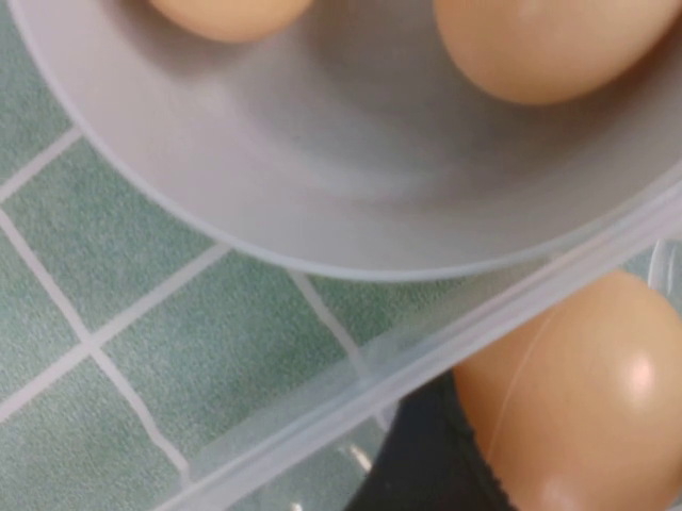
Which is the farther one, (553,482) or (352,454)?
(352,454)

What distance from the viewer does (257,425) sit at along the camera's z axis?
0.16 m

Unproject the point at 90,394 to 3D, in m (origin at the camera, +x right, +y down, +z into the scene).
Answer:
(-0.063, 0.033, 0.164)

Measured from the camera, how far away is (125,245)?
0.16 m

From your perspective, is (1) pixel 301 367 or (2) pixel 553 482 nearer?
(2) pixel 553 482

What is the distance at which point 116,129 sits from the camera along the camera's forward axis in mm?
112

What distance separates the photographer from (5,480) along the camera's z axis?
0.17 metres

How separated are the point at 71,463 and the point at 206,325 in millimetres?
50

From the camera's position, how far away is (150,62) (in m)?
0.13

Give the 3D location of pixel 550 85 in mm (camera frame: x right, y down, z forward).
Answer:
(34, -29, 109)

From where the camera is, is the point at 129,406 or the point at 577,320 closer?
the point at 577,320

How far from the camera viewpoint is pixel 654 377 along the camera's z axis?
10.5 centimetres

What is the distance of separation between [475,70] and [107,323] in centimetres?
10.7

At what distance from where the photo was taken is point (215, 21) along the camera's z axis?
0.12 metres

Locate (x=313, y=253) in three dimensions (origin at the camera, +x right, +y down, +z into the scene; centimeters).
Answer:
(-0.5, -0.1, 10.3)

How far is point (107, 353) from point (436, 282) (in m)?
0.08

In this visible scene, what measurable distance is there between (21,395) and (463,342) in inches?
4.82

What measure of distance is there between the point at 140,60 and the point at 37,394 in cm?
9.0

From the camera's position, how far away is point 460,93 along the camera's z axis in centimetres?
14.5

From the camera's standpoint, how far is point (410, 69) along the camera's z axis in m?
0.15

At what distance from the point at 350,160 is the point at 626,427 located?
7.8cm
